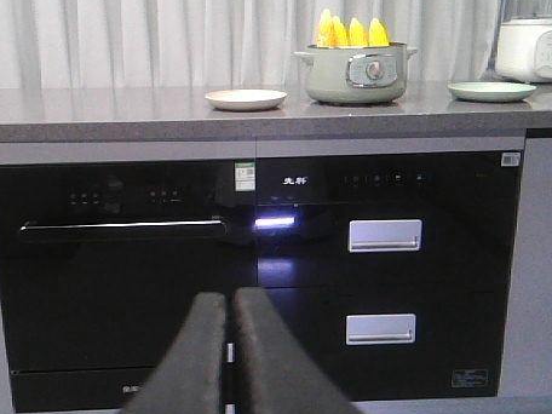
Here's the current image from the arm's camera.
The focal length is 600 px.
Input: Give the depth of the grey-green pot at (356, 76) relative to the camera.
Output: Approximately 1.358 m.
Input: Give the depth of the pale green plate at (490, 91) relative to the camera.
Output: Approximately 1.436 m.
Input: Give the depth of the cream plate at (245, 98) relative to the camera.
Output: Approximately 1.473 m.
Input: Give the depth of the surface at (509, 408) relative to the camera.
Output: Approximately 1.578 m.
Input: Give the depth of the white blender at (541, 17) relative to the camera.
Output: Approximately 1.800 m.
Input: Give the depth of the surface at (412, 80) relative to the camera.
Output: Approximately 1.924 m.
